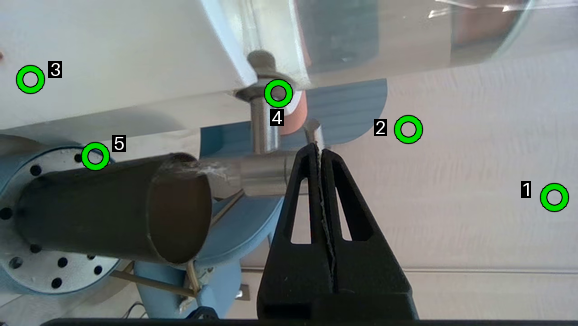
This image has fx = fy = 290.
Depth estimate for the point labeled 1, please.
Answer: 91 centimeters
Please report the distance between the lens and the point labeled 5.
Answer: 28 centimeters
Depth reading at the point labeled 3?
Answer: 15 centimeters
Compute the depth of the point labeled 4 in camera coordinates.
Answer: 17 centimeters
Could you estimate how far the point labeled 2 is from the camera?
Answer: 100 centimeters
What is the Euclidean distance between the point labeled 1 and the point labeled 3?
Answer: 124 centimeters
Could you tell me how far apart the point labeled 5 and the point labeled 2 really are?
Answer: 94 centimeters
